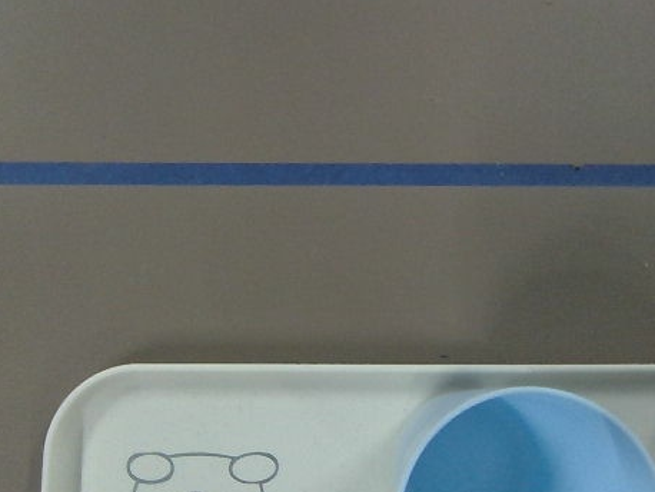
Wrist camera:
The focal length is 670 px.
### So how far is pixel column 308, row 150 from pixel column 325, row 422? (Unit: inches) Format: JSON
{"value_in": 4.5}

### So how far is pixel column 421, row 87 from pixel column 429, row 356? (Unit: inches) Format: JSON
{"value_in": 4.6}

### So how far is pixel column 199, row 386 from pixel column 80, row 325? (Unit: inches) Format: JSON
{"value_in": 2.2}

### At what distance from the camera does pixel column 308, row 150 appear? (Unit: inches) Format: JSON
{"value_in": 11.2}

